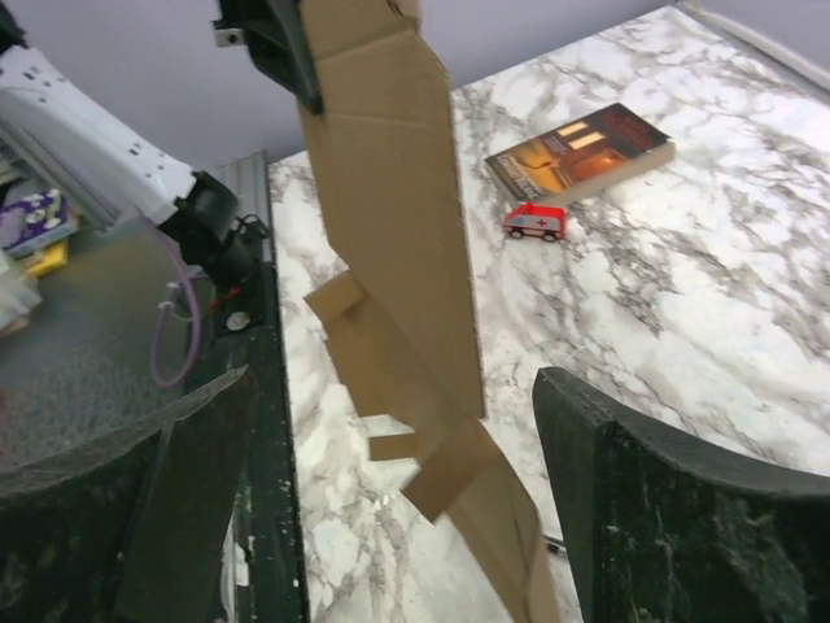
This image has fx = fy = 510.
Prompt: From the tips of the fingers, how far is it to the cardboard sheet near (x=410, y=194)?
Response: approximately 83 mm

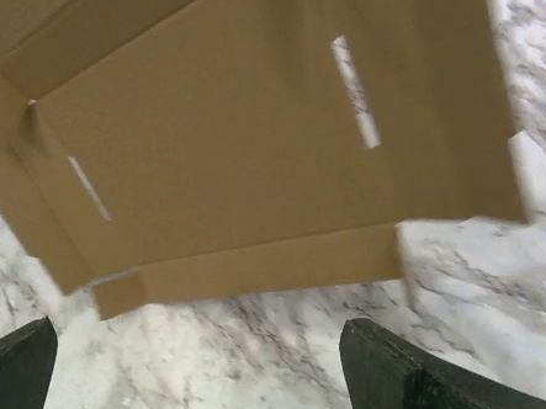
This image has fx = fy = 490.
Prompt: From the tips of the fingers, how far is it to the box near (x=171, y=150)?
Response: approximately 153 mm

